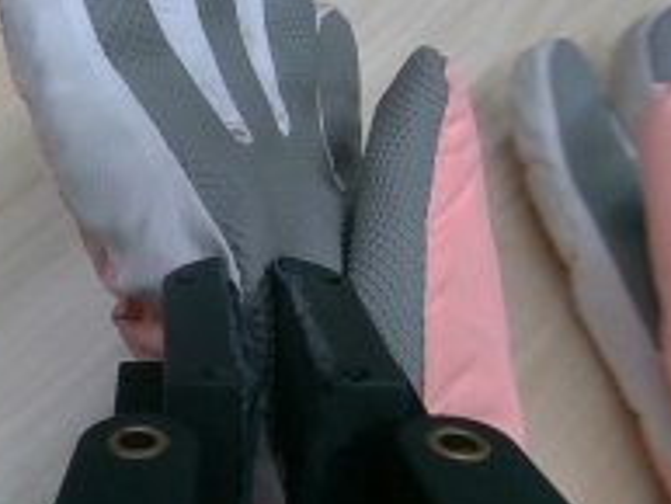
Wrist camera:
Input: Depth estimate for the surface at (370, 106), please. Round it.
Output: approx. 26 centimetres
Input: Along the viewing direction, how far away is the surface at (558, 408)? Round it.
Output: approx. 22 centimetres
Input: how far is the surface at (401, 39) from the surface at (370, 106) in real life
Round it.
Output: approx. 3 centimetres
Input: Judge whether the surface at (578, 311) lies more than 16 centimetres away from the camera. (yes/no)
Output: yes
